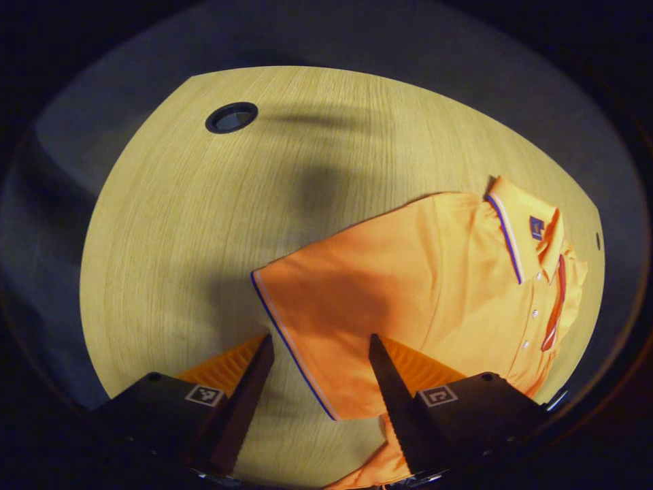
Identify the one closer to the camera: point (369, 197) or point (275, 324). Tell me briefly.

The closer one is point (275, 324).

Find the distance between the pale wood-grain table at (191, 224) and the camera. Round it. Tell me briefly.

It's roughly 15 cm from the lens.

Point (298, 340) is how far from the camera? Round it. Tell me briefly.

14 cm or so.

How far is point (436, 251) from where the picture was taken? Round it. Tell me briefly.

About 16 cm from the camera.

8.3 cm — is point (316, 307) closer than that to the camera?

No

